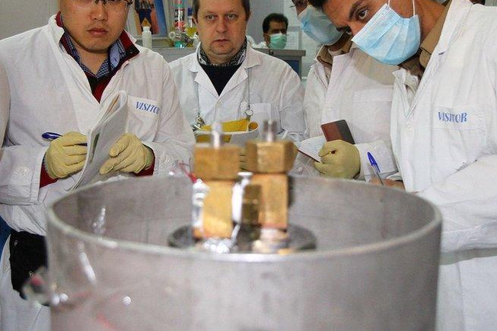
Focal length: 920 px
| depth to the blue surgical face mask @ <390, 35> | 1.8m |
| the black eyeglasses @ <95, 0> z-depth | 1.8m |
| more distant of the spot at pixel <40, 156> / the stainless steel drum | the spot at pixel <40, 156> |
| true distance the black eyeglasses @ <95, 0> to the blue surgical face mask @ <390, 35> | 0.6m |
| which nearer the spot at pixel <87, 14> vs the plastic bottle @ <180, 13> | the spot at pixel <87, 14> |
